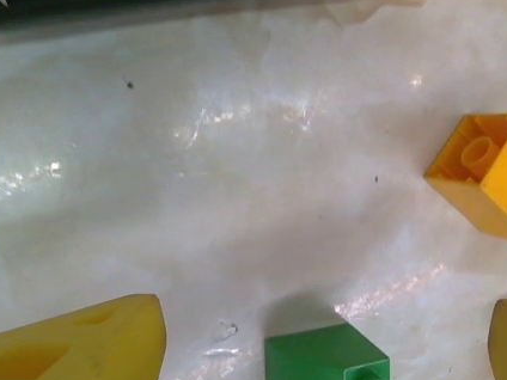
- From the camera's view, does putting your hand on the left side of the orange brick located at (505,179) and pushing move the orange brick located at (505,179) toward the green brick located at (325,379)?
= no
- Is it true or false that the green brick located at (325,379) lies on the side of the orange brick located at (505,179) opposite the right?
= true
